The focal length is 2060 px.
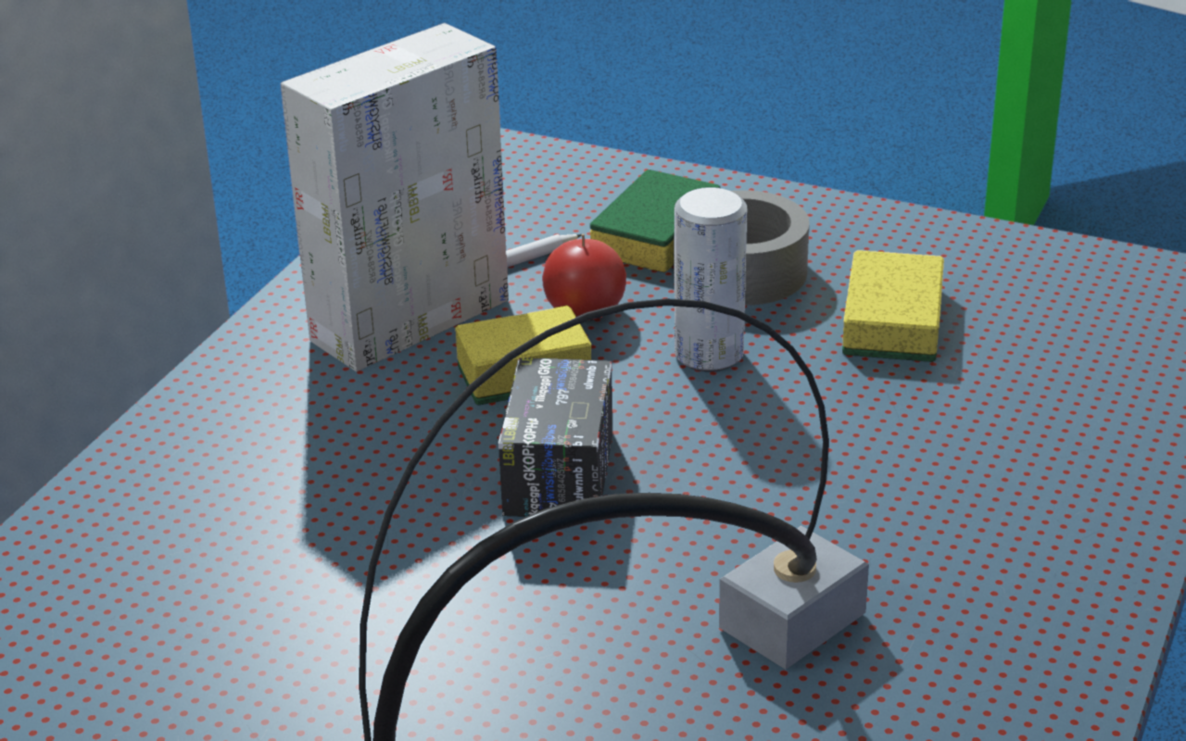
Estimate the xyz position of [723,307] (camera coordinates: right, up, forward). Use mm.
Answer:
(68, 33, 1084)

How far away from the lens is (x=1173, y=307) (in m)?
1.632

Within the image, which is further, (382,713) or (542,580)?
(542,580)

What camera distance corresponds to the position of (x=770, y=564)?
4.267 feet

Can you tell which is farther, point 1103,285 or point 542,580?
point 1103,285

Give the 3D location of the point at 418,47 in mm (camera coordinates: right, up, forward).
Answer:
(-131, 241, 1541)

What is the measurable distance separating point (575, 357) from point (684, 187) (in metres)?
0.275

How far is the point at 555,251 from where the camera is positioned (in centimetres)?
161.7

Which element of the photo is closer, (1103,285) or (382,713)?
(382,713)

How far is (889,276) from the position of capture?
161.9 cm

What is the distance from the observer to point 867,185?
328.5cm

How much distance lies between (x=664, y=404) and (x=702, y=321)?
0.068 meters

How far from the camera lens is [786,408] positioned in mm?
1524

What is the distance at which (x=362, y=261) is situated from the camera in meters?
1.535

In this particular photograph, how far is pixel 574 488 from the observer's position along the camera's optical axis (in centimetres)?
140.1

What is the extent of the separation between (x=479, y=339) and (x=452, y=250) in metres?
0.090

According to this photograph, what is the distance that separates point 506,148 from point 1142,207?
1.620 metres
